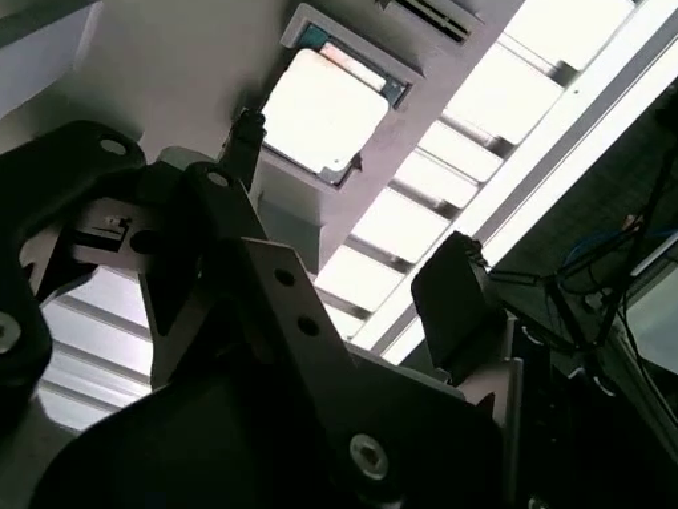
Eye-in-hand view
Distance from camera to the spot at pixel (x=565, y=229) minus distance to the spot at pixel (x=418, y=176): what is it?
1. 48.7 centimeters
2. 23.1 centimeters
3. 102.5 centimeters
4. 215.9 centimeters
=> 3
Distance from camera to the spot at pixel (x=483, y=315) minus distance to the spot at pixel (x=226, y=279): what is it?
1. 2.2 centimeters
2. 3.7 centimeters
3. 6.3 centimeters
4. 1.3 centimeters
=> 2
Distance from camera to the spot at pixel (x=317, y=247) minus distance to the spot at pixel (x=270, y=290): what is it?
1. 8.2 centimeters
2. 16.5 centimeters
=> 2
